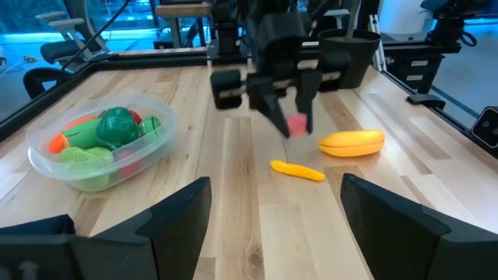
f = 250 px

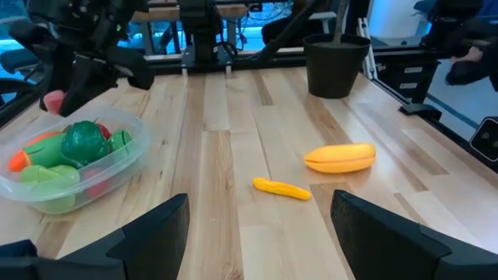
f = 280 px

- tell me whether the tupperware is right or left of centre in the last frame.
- Left
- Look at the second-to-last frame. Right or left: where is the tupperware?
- Left
